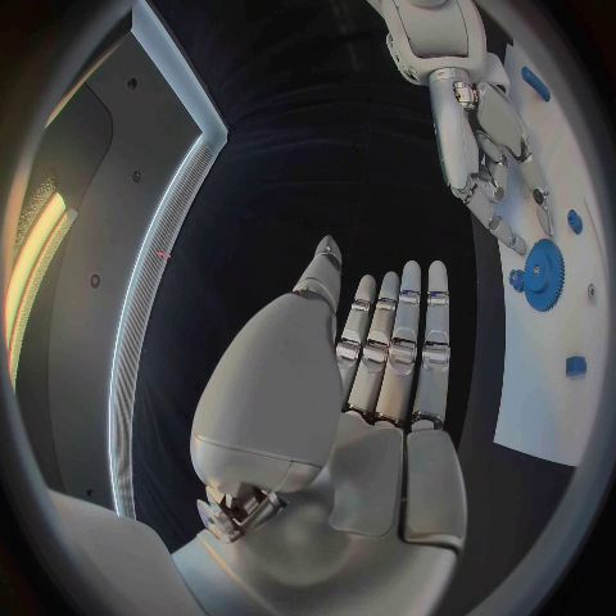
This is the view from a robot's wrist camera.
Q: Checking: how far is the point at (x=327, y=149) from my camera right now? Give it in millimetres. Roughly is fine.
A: 851
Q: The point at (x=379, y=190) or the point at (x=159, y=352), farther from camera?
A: point at (x=159, y=352)
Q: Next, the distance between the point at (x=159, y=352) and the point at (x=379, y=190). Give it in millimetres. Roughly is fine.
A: 1428
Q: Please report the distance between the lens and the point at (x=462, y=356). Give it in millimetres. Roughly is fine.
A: 429
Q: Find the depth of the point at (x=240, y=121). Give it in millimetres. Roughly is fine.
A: 1193
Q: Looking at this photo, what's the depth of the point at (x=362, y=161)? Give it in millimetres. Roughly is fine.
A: 769
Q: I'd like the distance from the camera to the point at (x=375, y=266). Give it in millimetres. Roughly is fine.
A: 634
